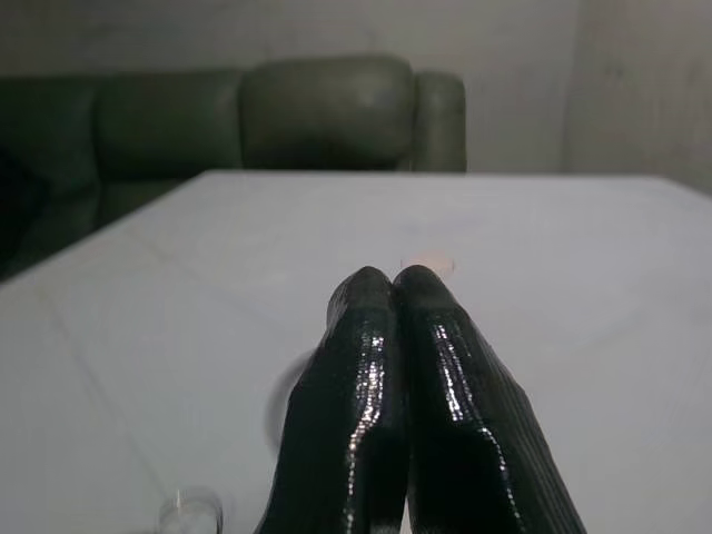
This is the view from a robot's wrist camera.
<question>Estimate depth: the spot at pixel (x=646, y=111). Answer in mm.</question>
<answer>1068 millimeters.</answer>
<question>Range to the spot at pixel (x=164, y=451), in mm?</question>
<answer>214 millimeters.</answer>
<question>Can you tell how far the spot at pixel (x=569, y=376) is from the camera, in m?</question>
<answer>0.258 meters.</answer>
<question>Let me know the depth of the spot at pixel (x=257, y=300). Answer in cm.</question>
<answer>35.6 centimeters.</answer>
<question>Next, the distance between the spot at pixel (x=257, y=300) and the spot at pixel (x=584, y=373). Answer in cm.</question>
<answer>23.2 centimeters.</answer>
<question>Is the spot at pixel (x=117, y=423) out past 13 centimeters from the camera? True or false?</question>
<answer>True.</answer>
